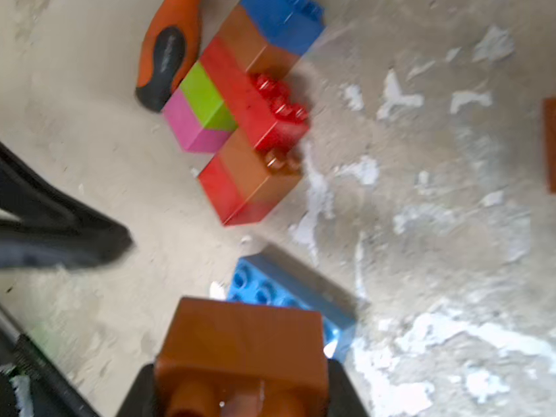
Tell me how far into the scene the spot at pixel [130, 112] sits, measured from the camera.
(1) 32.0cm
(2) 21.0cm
1
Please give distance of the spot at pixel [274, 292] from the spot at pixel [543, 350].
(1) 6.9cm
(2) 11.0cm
2
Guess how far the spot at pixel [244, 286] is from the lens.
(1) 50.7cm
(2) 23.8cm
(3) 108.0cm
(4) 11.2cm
2
